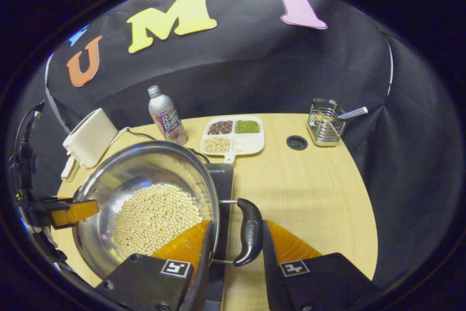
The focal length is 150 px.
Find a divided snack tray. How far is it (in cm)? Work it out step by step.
Position in the image: (246, 143)
Endpoints: (201, 139), (264, 139)
Apparent span = 264 - 201 = 63 px
True span ≈ 16.5 cm
Distance from the camera = focal length × true span / apparent span = 150 × 16.5 / 63 = 39.3 cm
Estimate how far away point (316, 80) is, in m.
0.422
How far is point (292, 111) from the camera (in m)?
0.557
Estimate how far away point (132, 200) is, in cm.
24.0
